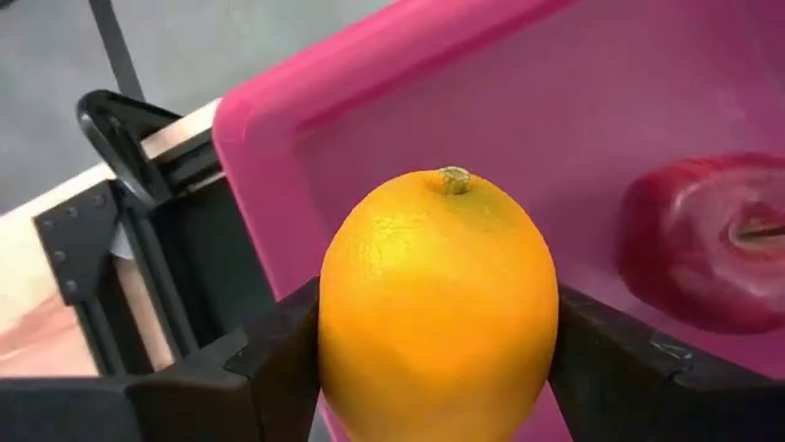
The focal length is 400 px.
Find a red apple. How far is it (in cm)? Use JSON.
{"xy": [702, 238], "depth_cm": 13.1}
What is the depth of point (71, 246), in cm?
24.7
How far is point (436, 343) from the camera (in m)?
0.075
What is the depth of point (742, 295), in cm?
12.9
